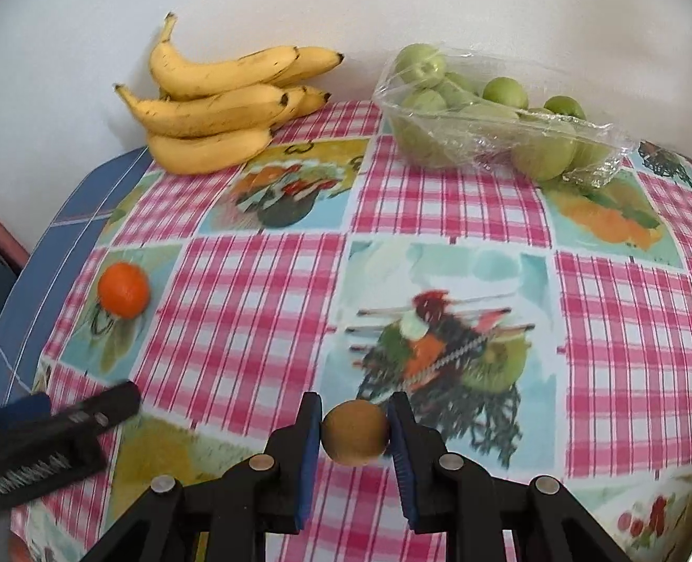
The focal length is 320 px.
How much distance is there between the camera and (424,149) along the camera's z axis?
7.64 inches

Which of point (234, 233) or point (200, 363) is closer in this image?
point (200, 363)

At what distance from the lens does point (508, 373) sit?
131mm

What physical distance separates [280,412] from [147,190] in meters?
0.307

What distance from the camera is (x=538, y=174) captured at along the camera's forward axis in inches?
7.31

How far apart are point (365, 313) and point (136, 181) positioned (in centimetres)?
35.6

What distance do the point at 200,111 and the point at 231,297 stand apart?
18.5 cm

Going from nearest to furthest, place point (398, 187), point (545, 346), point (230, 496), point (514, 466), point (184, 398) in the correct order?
point (230, 496) → point (514, 466) → point (545, 346) → point (184, 398) → point (398, 187)

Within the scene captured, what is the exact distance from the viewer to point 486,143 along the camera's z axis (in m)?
0.176

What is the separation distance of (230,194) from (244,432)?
0.189m

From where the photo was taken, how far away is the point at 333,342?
0.518 ft

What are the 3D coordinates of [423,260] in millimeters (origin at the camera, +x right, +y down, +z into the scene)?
(42, -12, 173)

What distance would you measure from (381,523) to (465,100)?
0.293 m

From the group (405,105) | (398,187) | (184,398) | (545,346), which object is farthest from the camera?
(398,187)

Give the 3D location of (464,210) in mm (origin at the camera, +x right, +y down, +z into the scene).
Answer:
(73, -45, 187)

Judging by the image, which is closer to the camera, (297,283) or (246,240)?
(297,283)

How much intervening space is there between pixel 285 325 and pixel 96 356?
163mm

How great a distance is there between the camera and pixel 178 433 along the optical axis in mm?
144

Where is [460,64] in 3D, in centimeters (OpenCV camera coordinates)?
(9.8, -19.6, 22.6)

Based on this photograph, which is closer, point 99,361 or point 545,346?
point 545,346

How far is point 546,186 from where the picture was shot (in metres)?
0.189

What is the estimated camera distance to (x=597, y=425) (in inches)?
4.14

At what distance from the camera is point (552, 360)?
12.8 cm
